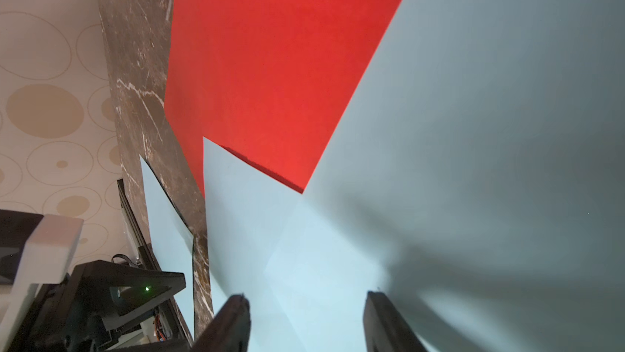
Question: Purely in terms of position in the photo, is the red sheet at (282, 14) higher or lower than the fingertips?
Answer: Higher.

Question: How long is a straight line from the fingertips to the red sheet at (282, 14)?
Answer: About 11.6 cm.

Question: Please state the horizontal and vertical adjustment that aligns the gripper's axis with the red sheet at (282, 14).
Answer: 1.2 cm to the left; 9.5 cm up.

